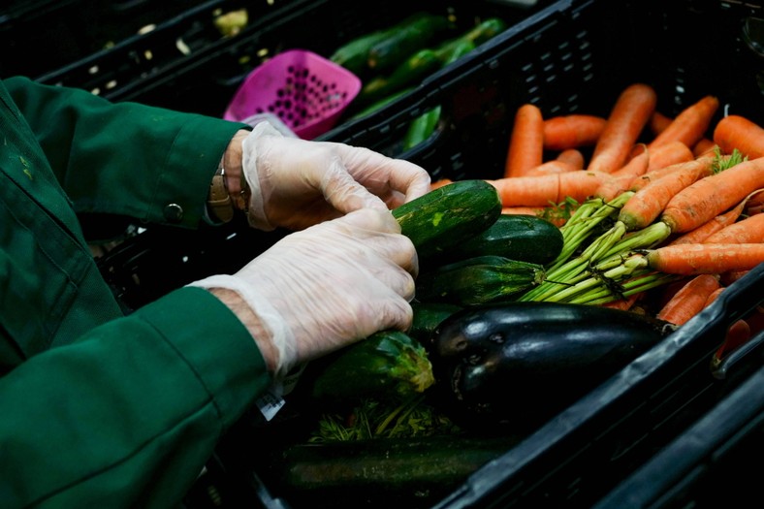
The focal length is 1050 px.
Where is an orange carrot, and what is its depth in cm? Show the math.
Pixel: (547, 188)
Opposite edges: (498, 193), (607, 175)
Apparent span = √((607 − 498)² + (193 − 175)²) = 110 px
Real span ≈ 12.2 cm
Depth = focal length × real span ÷ apparent span = 1050 × 12.2 ÷ 110 = 116.5 cm
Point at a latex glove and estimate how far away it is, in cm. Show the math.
Pixel: (327, 286)
Opposite edges: (243, 321), (414, 251)
Apparent span = √((414 − 243)² + (321 − 251)²) = 185 px
Real span ≈ 15.2 cm
Depth = focal length × real span ÷ apparent span = 1050 × 15.2 ÷ 185 = 86.3 cm
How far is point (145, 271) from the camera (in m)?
1.09
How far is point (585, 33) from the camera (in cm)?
127.5
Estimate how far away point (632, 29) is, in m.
1.30
